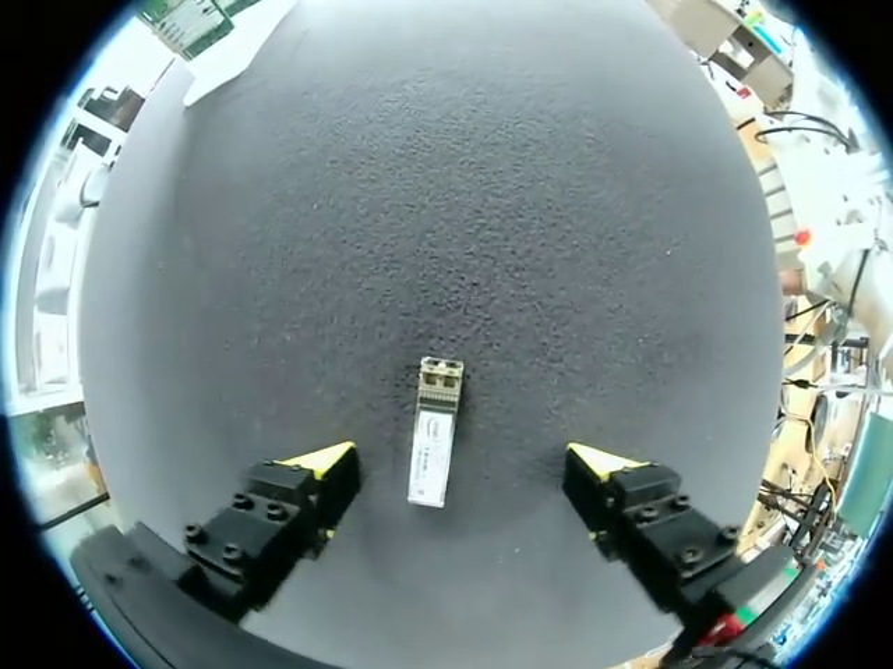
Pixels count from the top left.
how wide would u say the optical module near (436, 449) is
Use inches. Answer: 0.5 inches.
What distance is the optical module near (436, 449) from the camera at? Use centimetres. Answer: 9.4 centimetres.
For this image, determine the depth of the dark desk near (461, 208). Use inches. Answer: 4.0 inches.
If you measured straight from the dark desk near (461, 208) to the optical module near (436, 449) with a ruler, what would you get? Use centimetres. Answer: 8.7 centimetres.
